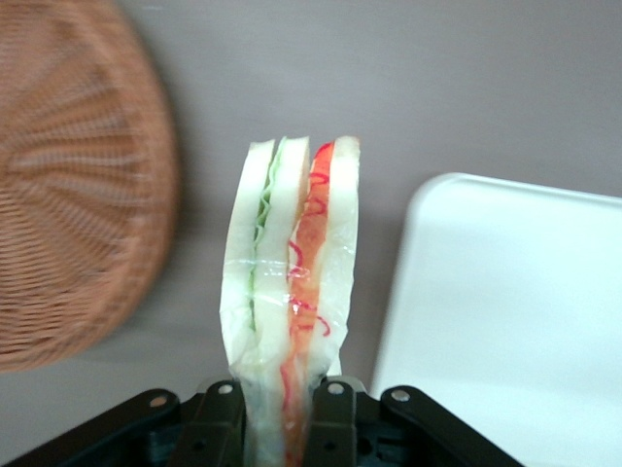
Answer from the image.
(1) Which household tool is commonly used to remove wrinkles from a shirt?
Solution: A clothes iron
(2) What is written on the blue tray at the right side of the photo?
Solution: The tray at the right is white rather than blue, and no writing is visible on it.
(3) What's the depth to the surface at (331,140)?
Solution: It's roughly 28.0 cm from the lens.
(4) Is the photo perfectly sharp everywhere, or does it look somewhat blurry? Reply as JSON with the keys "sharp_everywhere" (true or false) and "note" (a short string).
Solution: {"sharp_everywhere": false, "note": "the image looks soft and somewhat blurry"}
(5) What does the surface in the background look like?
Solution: It is a plain, smooth grey surface.
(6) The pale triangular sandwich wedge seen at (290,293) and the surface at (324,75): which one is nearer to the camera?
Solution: Pretty sure it's the pale triangular sandwich wedge seen at (290,293).
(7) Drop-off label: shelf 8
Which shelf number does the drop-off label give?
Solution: Shelf 8
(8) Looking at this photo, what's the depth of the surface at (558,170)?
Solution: It's roughly 28.4 cm from the lens.
